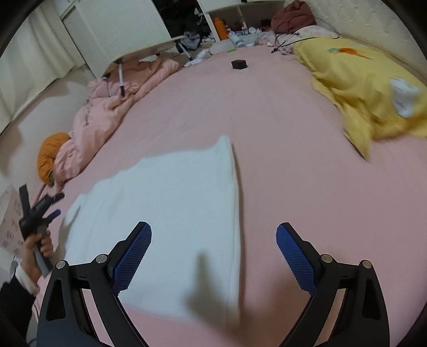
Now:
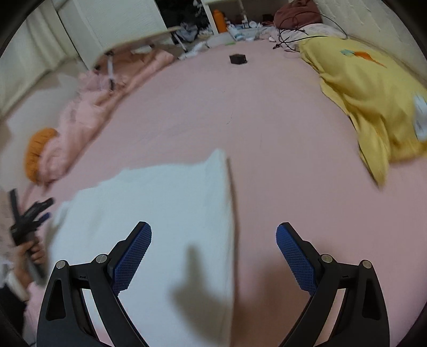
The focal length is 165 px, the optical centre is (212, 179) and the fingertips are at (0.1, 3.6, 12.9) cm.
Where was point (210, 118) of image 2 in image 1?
[215, 116]
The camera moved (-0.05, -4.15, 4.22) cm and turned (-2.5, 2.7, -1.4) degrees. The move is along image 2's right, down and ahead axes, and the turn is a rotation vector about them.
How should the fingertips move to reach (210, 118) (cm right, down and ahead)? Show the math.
Same point in image 1: (215, 116)
Lens distortion: too large to triangulate
Estimated depth ≈ 32.6 cm
Right of the camera ≈ -0.3 cm
Down from the camera ≈ -12.5 cm
From the fingertips = (right, down, depth) - fingertips = (-0.3, -12.5, 32.6) - (0.1, 3.6, 12.9) = (-0.4, -16.1, 19.7) cm
If I closed now, would that point be between the fingertips? no
